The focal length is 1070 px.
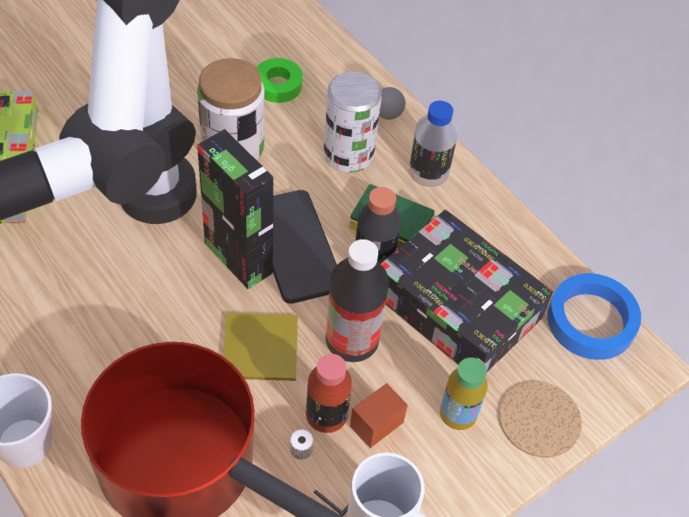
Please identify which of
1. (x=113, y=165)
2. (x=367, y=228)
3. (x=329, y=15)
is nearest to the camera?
(x=113, y=165)

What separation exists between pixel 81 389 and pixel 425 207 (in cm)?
46.1

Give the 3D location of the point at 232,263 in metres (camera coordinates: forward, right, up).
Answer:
(1.255, -0.131, -0.006)

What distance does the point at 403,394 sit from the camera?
1.20 m

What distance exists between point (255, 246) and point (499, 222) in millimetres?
326

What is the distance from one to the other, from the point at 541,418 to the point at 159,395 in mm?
420

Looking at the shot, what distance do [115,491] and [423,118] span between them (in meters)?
0.58

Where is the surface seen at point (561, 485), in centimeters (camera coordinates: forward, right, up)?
(203.5, 41.3, -43.1)

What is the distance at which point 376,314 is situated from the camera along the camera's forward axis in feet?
3.76

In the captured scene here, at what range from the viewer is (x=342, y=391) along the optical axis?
1.10 metres

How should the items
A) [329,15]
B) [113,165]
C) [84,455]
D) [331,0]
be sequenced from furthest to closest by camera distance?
[331,0], [329,15], [84,455], [113,165]

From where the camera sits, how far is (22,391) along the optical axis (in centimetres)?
111.0

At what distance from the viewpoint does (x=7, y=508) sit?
1.94 meters

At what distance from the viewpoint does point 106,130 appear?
41.40 inches

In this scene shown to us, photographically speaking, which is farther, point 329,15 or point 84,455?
point 329,15

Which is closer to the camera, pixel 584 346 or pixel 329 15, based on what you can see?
pixel 584 346

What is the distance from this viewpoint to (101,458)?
112.5 cm

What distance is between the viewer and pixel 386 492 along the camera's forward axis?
3.606 ft

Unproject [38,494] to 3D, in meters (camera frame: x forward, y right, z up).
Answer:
(1.103, -0.315, -0.242)

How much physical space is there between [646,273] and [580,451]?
1244 millimetres

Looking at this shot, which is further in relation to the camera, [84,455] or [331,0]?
[331,0]

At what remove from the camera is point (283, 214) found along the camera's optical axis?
1319 mm

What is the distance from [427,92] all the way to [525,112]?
0.24m
